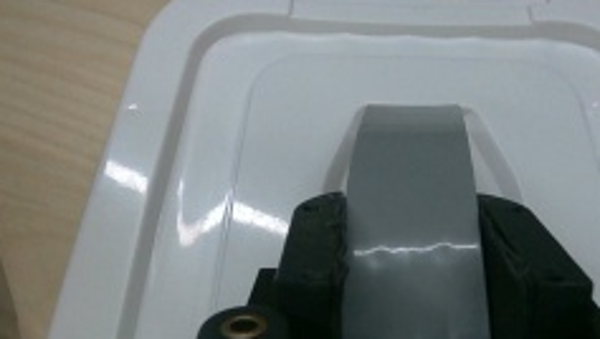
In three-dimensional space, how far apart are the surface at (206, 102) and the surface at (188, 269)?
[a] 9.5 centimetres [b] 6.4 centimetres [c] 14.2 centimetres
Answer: b
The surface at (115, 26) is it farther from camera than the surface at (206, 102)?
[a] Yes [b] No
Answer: a
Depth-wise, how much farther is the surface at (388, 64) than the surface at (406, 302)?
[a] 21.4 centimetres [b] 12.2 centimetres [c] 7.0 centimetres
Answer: b
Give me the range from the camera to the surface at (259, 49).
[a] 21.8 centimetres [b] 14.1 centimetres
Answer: a
